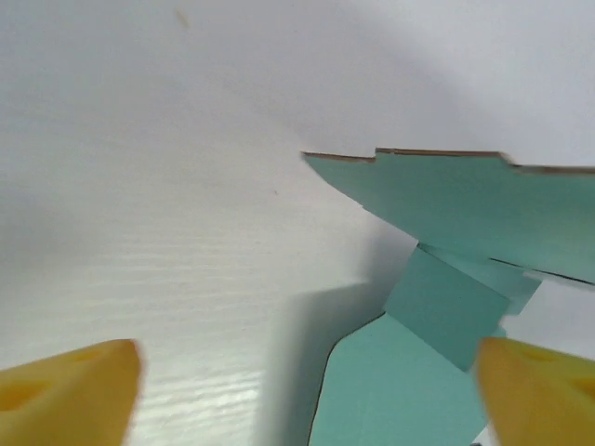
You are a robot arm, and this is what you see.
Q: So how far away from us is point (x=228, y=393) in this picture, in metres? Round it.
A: 0.15 metres
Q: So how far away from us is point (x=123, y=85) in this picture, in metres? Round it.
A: 0.12 metres
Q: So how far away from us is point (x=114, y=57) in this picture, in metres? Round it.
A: 0.12 metres
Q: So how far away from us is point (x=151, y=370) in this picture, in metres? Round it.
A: 0.14 metres
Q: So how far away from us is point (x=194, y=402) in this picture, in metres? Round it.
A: 0.15 metres
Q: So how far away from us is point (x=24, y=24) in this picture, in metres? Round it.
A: 0.11 metres
